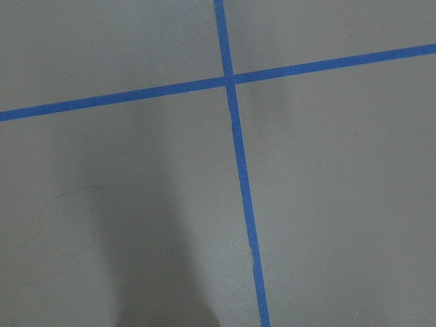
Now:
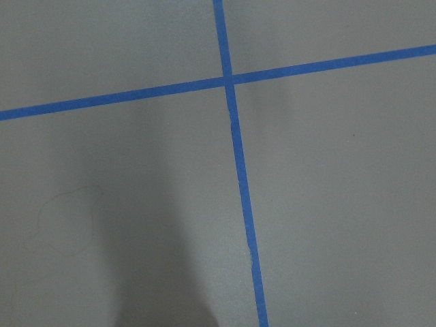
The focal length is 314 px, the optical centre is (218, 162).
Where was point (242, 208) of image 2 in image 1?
[243, 208]
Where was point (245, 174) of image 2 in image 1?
[246, 173]
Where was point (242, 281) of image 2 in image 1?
[243, 280]
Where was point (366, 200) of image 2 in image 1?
[367, 200]
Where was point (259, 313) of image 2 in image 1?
[261, 312]
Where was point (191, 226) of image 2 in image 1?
[192, 226]
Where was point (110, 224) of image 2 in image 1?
[111, 224]
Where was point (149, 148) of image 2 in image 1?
[150, 149]
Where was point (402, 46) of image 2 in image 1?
[403, 45]
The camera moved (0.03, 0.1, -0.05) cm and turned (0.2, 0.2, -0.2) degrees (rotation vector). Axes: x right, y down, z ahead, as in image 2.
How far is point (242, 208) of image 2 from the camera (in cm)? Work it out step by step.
Match in image 1: (243, 208)
Lens distortion: small
Corrected for the turn = (243, 208) rotated by (-0.2, -0.2, 0.2) degrees = (242, 209)
Parallax in y = 209 - 208 = 1 px, too small to triangulate
Estimated depth ≈ 34.8 cm
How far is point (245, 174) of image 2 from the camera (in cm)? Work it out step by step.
Match in image 1: (246, 173)
Lens distortion: small
Corrected for the turn = (246, 173) rotated by (-0.2, -0.2, 0.2) degrees = (245, 174)
Parallax in x = 245 - 245 = 0 px, too small to triangulate
Estimated depth ≈ 34.5 cm
